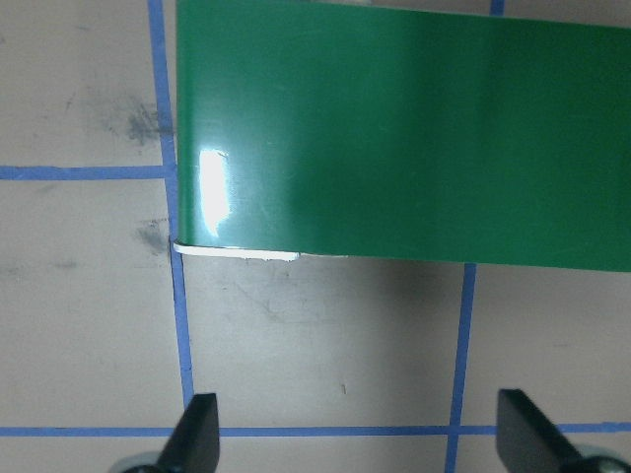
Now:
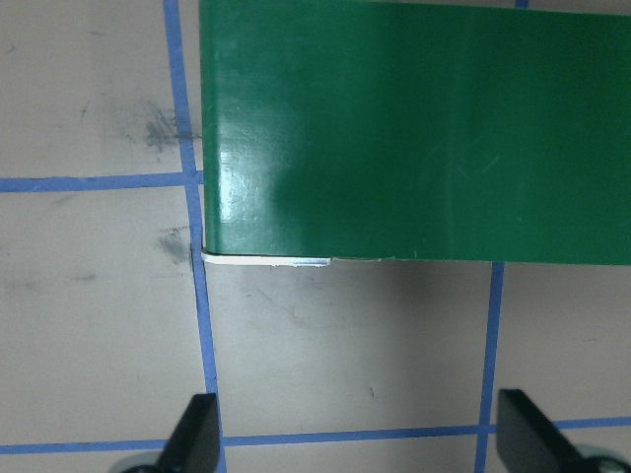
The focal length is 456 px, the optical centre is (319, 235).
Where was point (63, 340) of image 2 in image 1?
[43, 326]
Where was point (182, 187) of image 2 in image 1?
[162, 180]
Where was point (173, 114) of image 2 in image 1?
[154, 109]
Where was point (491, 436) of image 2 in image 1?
[462, 436]
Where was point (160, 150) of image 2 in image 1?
[141, 143]
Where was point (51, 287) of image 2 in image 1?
[33, 273]
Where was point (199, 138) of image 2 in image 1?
[176, 133]
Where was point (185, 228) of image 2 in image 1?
[164, 220]
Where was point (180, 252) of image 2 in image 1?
[159, 244]
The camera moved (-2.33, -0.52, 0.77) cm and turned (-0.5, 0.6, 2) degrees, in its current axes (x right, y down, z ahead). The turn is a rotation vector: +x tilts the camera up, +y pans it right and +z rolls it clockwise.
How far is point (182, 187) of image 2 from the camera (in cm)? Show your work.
In image 1: (162, 180)
Lens distortion: small
Without the rotation = (162, 180) rotated by (0.5, -0.6, -2) degrees = (155, 181)
Disparity in x = 155 - 182 = -27 px
Pixels from centre = 155 - 319 = -164 px
Depth = (focal length * move right - pixels from centre * move ahead) / disparity = (456 * (-2.33) - (-164) * 0.77) / (-27) = (-1062.48 - (-126.28)) / (-27) = -936.2 / (-27) = 34.7 cm
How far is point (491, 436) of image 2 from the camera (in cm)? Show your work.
In image 1: (462, 436)
Lens distortion: small
Without the rotation = (462, 436) rotated by (0.5, -0.6, -2) degrees = (463, 426)
Disparity in x = 463 - 491 = -28 px
Pixels from centre = 463 - 319 = 144 px
Depth = (focal length * move right - pixels from centre * move ahead) / disparity = (456 * (-2.33) - 144 * 0.77) / (-28) = (-1062.48 - 110.88) / (-28) = -1173.36 / (-28) = 41.9 cm
